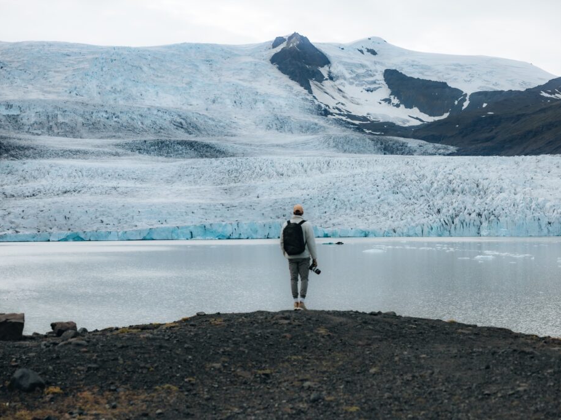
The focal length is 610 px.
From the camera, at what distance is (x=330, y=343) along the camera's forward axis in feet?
20.7

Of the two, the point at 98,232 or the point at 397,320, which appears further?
the point at 98,232

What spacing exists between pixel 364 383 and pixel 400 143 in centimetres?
7348

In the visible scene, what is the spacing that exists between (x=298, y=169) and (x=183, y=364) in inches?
1615

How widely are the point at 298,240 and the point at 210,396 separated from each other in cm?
332

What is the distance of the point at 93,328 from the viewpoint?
907cm

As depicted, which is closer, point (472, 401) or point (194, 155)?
point (472, 401)

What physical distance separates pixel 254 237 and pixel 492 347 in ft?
99.4

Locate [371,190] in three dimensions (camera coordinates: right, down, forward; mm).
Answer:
(5608, -1213, 37575)

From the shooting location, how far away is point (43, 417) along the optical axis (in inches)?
174

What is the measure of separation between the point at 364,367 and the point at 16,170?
147ft

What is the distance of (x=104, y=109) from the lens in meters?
72.3

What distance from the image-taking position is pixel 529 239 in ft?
113

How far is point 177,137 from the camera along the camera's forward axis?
71840 millimetres

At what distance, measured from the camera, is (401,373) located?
17.6ft

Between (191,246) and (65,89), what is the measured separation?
55.9 meters

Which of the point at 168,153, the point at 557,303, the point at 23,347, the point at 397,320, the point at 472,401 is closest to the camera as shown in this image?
the point at 472,401

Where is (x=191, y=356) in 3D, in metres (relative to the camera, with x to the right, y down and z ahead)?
(-0.84, 1.38, 5.75)

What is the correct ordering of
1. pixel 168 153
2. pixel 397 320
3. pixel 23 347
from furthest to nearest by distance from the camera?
pixel 168 153, pixel 397 320, pixel 23 347

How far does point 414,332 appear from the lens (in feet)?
22.3

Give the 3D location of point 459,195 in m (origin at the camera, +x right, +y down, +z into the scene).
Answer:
(10.32, -0.82, 35.07)

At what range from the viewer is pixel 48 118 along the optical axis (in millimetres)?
69961

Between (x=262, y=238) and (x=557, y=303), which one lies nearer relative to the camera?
(x=557, y=303)
